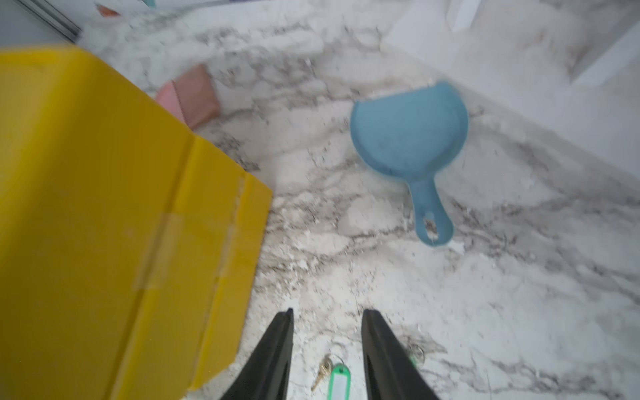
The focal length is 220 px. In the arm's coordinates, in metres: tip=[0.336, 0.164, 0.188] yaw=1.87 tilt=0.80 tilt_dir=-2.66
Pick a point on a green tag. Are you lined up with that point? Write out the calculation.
Green tag: pixel (341, 377)
Going straight down, the gripper lands at: (351, 296)
Gap right in the picture ≈ -0.013 m
Gap up in the picture ≈ -0.077 m
Picture right, in the arm's axes = (cos(yaw), sin(yaw)) = (cos(1.87), sin(1.87)) = (-0.295, 0.956)
Picture up, in the arm's axes = (-sin(yaw), cos(yaw)) = (-0.956, -0.295)
Move = gap right · picture right + gap up · picture up = -0.013 · (-0.295, 0.956) + (-0.077) · (-0.956, -0.295) = (0.077, 0.010) m
Target = tip + move = (0.336, 0.164) + (0.077, 0.010) = (0.413, 0.174) m
Distance to move = √(0.077² + 0.010²) = 0.078 m
Lined up (within 0.02 m)? 0.078 ≥ 0.02, so no
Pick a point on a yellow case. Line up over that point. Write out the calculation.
Yellow case: pixel (130, 218)
Going straight down, the gripper lands at: (351, 296)
Gap right in the picture ≈ -0.120 m
Gap up in the picture ≈ 0.049 m
Picture right, in the arm's axes = (cos(yaw), sin(yaw)) = (cos(1.87), sin(1.87)) = (-0.295, 0.956)
Picture up, in the arm's axes = (-sin(yaw), cos(yaw)) = (-0.956, -0.295)
Move = gap right · picture right + gap up · picture up = -0.120 · (-0.295, 0.956) + 0.049 · (-0.956, -0.295) = (-0.011, -0.129) m
Target = tip + move = (0.336, 0.164) + (-0.011, -0.129) = (0.325, 0.035) m
Distance to move = √((-0.011)² + (-0.129)²) = 0.129 m
Lined up already (within 0.02 m)? 0.129 ≥ 0.02, so no
